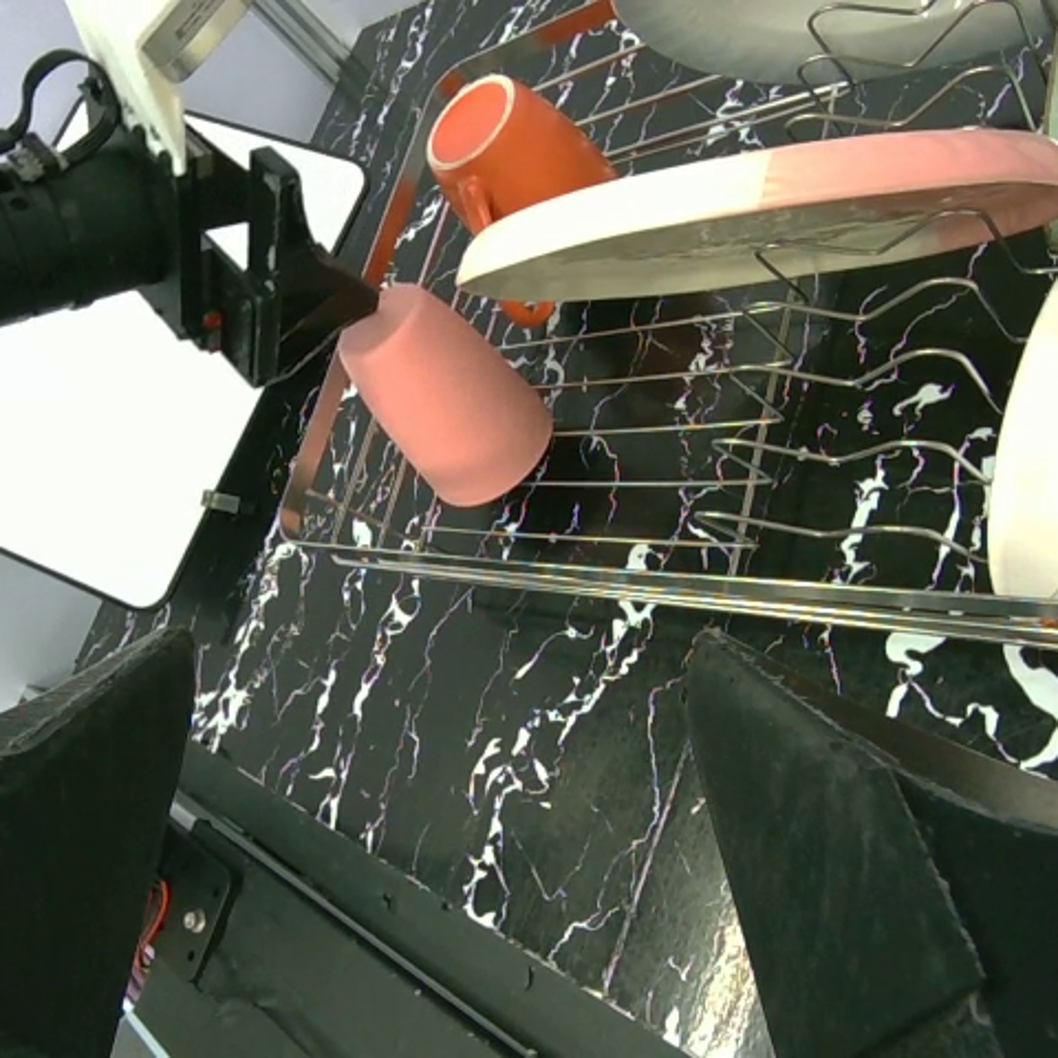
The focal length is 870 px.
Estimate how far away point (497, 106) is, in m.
0.429
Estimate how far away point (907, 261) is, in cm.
39.8
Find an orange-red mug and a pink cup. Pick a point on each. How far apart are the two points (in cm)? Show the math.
Orange-red mug: at (503, 153), depth ≈ 42.6 cm
Pink cup: at (439, 386), depth ≈ 41.6 cm
Difference in the image plane ≈ 12.2 cm
Depth difference = 42.6 - 41.6 = 1.0 cm
Total distance = sqrt(difference in the image plane^2 + depth difference^2) = sqrt(12.2^2 + 1.0^2) = 12.2 cm
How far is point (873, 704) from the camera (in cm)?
33.7
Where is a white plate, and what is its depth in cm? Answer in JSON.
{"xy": [763, 42], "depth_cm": 38.2}
